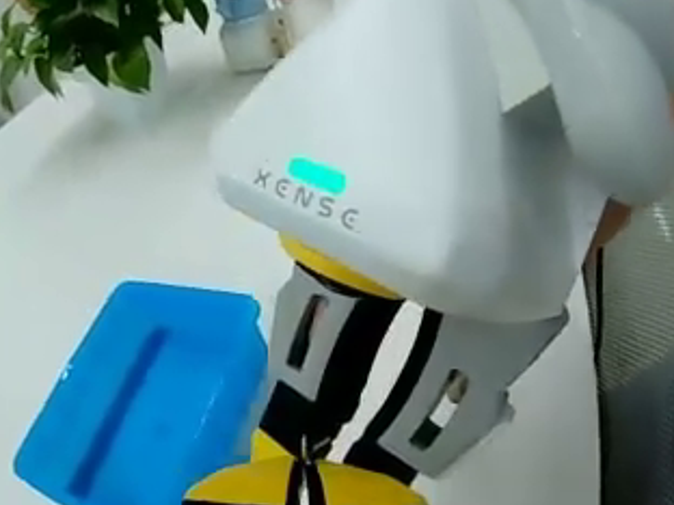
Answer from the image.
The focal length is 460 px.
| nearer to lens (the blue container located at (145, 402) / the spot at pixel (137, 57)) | blue container located at (145, 402) |
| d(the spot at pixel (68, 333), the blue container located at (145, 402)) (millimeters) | 130 |
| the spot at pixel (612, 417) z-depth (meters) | 0.25 |
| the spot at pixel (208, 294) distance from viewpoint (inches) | 12 |
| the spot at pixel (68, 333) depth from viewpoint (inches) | 14 |
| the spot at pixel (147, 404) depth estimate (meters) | 0.30 |
